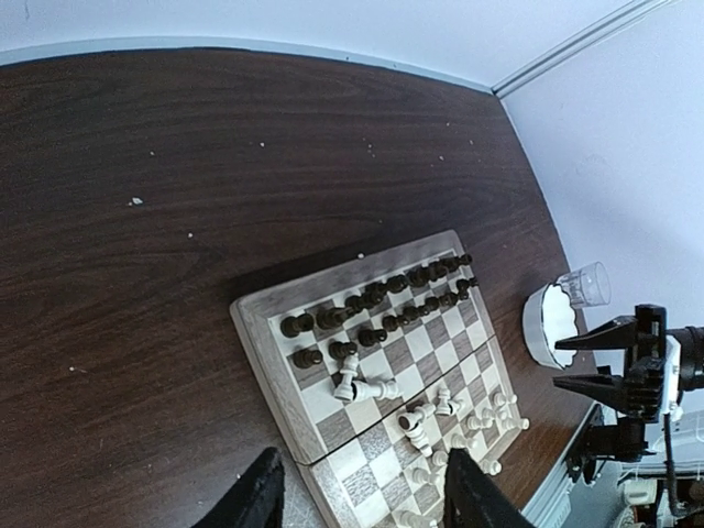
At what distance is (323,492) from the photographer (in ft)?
0.88

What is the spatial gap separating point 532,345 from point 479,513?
51.6 centimetres

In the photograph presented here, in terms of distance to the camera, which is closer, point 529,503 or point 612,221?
point 529,503

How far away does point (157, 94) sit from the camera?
0.29 meters

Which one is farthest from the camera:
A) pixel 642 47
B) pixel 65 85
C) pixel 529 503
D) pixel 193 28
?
pixel 642 47

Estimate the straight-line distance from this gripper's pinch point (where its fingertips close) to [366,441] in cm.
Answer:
23.0

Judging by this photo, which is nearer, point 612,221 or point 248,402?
point 248,402

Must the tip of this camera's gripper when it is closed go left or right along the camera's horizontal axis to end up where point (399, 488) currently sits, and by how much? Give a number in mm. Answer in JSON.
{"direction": "right", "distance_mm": 34}

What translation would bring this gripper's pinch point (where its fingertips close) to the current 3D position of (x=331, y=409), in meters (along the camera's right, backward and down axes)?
(-0.026, -0.199, 0.059)

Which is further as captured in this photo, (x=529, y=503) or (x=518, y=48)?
(x=518, y=48)

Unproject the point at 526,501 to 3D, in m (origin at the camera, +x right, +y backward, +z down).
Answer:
(0.250, -0.454, 0.344)

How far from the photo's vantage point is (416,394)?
0.35 metres

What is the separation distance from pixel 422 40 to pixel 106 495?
68.2 centimetres

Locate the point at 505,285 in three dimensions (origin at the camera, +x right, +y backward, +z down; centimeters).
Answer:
(21.8, -53.5, 1.7)

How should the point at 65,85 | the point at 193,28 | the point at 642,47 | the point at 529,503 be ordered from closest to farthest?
1. the point at 65,85
2. the point at 193,28
3. the point at 529,503
4. the point at 642,47

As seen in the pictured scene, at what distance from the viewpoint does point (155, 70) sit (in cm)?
29.2

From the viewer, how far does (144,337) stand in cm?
24.4

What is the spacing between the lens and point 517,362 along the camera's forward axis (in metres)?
0.51

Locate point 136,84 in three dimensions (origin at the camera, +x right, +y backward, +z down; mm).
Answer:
(-216, -278, -182)

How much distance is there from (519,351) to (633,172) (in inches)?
18.36

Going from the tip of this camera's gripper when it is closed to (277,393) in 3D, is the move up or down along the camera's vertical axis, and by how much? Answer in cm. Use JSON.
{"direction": "down", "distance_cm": 3.8}

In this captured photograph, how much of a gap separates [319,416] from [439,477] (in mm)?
159

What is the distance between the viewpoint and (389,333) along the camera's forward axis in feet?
1.15

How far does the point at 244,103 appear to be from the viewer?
0.34m

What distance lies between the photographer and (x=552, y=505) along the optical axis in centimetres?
49.0

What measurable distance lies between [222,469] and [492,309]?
39.8 cm

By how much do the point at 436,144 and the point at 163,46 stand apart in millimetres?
391
